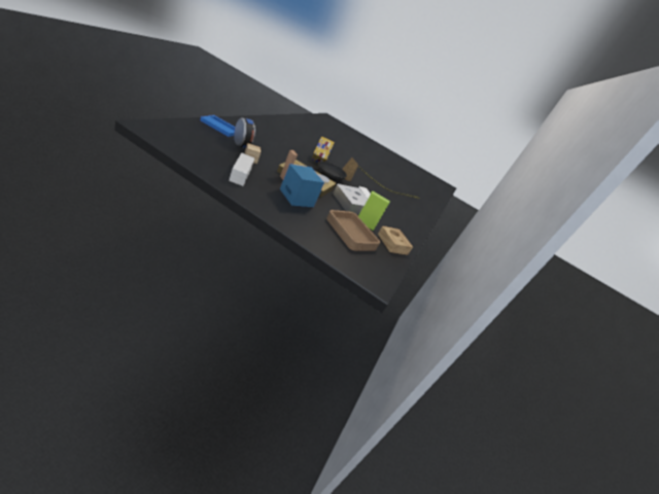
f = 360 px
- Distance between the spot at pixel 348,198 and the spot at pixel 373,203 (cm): 8.9
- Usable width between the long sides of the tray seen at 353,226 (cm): 8.0
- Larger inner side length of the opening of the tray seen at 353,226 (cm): 12.9
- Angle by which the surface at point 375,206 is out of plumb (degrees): 0
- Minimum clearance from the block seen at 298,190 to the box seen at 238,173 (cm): 9.2
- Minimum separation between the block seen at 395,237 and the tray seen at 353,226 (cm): 4.5
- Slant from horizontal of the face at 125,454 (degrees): 0
